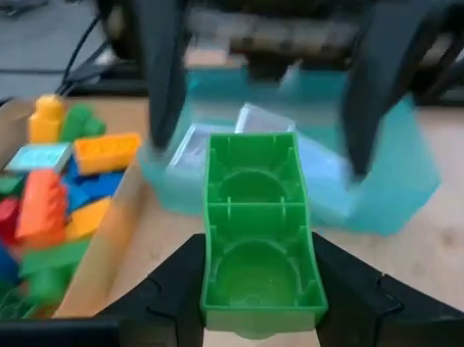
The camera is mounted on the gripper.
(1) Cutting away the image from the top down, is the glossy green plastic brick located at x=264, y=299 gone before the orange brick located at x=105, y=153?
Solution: No
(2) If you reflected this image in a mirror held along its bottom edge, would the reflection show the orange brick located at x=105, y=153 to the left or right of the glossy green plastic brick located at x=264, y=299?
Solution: Left
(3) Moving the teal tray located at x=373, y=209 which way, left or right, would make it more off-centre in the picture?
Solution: Right
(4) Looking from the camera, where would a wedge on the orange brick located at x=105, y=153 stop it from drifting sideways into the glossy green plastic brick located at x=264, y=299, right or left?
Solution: Right
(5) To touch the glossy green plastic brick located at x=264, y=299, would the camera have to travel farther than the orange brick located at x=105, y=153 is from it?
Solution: No
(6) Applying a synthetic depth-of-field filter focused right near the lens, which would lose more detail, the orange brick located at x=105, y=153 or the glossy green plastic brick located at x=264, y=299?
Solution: The orange brick
